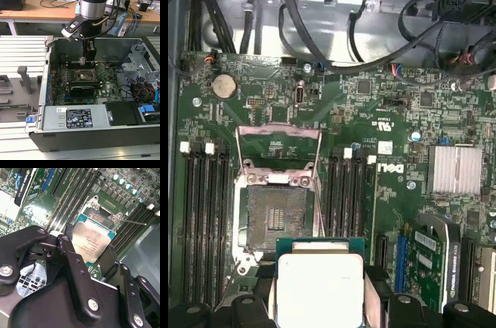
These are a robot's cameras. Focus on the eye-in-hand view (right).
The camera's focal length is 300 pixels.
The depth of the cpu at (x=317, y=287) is 14.3 cm.
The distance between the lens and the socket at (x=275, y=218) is 26.3 cm.
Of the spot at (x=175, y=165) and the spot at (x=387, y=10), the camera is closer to the spot at (x=175, y=165).
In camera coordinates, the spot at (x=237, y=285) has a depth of 26.4 cm.
